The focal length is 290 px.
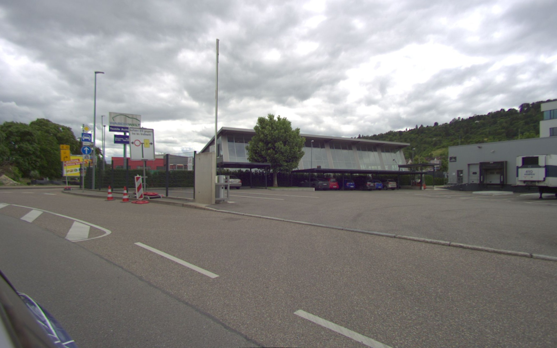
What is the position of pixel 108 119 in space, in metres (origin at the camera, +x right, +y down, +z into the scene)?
(-22.86, -7.16, 40.07)

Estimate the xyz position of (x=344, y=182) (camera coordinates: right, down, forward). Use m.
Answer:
(8.84, 1.13, 36.58)

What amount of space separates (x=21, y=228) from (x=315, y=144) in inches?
2130

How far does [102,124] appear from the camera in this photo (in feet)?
152

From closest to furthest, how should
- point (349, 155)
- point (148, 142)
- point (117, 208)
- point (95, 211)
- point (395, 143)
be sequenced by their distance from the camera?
point (95, 211) → point (117, 208) → point (148, 142) → point (349, 155) → point (395, 143)

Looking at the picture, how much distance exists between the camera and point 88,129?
2022 cm

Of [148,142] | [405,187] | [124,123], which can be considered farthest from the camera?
[405,187]

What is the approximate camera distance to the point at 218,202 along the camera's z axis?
12.3m

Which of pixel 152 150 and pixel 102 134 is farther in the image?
pixel 102 134

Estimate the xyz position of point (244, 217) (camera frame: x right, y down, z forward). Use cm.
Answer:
(-98, 142, 952)

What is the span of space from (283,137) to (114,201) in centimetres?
2162

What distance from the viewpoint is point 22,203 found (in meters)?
15.2

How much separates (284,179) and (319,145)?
2495 cm

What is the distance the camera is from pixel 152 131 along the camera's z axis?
1523 cm

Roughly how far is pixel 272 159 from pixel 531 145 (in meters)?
35.0

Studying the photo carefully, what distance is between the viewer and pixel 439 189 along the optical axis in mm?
45674

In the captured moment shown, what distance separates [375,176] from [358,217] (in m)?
38.7

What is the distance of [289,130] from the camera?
114 ft

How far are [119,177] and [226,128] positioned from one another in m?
23.5

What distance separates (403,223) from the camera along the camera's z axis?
7.65 m

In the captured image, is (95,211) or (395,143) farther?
(395,143)

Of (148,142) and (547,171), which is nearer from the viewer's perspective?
(148,142)

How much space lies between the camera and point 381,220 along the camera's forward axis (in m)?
8.22
